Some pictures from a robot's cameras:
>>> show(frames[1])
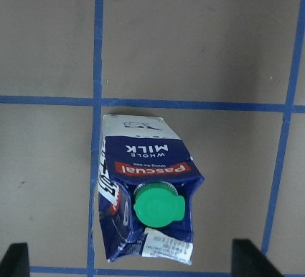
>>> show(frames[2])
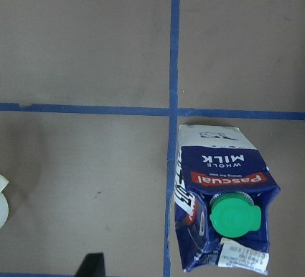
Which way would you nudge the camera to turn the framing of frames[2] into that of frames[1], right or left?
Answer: right
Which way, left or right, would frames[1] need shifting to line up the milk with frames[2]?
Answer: right
